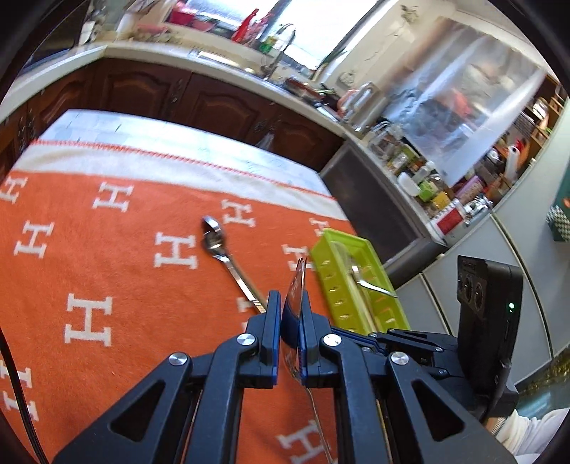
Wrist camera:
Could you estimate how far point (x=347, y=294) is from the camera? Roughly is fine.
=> 261 mm.
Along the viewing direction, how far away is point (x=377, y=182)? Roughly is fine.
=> 794 mm.
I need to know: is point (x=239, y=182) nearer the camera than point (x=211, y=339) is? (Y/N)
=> N.
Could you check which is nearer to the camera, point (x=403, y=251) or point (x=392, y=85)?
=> Point (x=403, y=251).
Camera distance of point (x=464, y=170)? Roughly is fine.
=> 698 mm.
